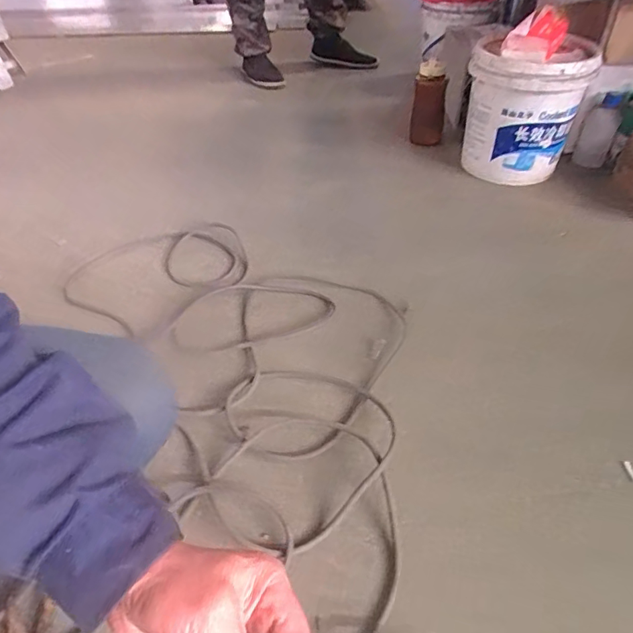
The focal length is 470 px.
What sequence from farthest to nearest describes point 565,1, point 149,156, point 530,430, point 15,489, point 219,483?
point 149,156, point 565,1, point 530,430, point 219,483, point 15,489

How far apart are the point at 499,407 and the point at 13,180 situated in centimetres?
178.1

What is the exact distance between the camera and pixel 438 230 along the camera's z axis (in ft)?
3.636

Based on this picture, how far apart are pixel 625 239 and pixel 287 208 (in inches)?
31.84

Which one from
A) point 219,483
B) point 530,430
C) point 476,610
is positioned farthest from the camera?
point 530,430

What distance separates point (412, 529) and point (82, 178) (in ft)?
5.203

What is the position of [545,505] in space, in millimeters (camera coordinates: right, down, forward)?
(286, 236, 581)

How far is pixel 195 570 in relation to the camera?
0.259 m

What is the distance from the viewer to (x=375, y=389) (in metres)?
0.684

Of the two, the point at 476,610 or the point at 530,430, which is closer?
the point at 476,610

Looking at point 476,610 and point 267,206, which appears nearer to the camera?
point 476,610

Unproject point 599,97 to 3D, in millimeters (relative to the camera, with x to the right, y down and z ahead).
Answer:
(757, -586, 1247)

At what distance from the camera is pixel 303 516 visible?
1.824 ft

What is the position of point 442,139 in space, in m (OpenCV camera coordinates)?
(0.377, -0.527, 1.390)

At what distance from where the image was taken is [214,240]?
100.4 cm

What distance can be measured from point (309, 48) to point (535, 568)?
2235mm

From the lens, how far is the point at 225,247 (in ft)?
3.257

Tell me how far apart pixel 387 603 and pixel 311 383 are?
1.016 ft

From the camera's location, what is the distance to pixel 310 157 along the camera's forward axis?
1.307 m

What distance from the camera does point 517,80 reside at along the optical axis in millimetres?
1044

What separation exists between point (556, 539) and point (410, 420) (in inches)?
8.64

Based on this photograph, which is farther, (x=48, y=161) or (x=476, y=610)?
(x=48, y=161)

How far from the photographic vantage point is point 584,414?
66.7 cm
